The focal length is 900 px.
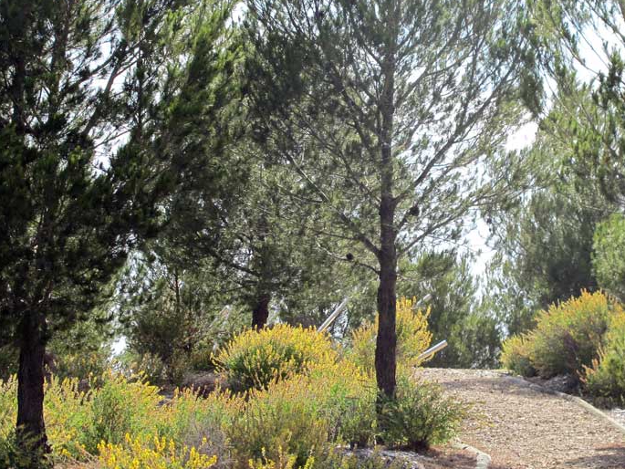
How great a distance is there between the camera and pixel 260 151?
34.7 feet

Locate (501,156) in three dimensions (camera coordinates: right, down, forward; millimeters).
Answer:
(2234, -924, 10520)

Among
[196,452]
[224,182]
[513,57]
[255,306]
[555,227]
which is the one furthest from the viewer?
[555,227]

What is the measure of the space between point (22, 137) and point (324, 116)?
12.2 feet

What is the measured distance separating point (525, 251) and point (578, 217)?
1.64m

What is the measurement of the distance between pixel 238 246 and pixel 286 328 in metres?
1.48

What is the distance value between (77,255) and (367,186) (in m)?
3.86

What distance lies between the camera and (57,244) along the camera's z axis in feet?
24.9

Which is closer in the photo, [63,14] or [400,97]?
[63,14]

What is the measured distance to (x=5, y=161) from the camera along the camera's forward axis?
7.17 m

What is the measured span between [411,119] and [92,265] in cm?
428

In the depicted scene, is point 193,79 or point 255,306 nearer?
point 193,79

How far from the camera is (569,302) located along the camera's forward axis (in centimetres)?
1771

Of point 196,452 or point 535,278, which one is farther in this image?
point 535,278

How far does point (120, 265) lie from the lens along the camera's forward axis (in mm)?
7847

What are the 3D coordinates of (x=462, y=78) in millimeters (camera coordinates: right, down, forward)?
(1715, -1793, 10235)

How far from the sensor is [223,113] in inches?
386

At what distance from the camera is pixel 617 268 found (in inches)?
454

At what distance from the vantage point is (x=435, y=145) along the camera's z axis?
10370mm

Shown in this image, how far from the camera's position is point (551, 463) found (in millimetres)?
9531

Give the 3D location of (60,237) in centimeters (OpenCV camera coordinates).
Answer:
(-210, 3, 760)

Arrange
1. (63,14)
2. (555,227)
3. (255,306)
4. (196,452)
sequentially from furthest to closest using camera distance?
(555,227) > (255,306) > (63,14) > (196,452)

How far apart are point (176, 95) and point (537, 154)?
14.9 feet
